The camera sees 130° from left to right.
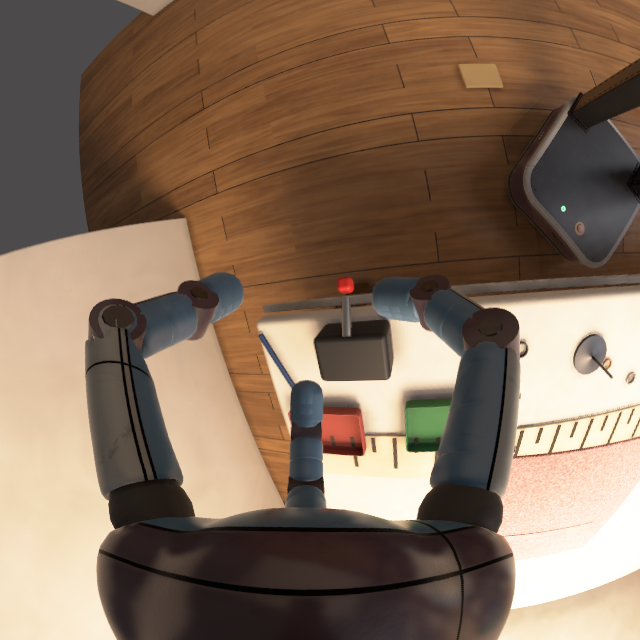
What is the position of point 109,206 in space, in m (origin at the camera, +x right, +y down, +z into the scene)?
(-1.572, -0.848, 1.582)

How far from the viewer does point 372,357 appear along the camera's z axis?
0.462 m

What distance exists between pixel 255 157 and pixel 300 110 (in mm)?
312

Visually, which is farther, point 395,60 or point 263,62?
point 263,62

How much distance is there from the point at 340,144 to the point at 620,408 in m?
1.343

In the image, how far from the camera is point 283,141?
110.8cm

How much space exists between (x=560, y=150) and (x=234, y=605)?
1.163 meters

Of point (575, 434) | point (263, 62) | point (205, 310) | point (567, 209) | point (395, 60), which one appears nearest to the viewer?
point (205, 310)

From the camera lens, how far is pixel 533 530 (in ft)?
1.870

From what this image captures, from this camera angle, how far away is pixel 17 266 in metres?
0.556

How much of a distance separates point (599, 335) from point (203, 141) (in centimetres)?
175.7

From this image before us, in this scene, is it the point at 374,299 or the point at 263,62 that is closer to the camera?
the point at 374,299

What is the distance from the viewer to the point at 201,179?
1.295m

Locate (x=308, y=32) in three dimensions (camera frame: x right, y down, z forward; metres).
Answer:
(-0.055, -1.376, 0.850)

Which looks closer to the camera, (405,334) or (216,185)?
(405,334)

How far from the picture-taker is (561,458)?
1.532ft

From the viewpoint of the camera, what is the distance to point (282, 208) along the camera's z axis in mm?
1229

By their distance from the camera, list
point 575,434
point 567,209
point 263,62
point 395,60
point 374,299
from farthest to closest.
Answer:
1. point 263,62
2. point 395,60
3. point 567,209
4. point 575,434
5. point 374,299

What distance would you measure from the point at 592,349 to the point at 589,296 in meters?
0.111

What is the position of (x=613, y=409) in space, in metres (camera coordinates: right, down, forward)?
(0.717, 0.219, 0.395)

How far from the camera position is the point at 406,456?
23.84 inches

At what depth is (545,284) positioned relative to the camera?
0.432m

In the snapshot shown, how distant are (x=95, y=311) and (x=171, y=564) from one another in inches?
2.59
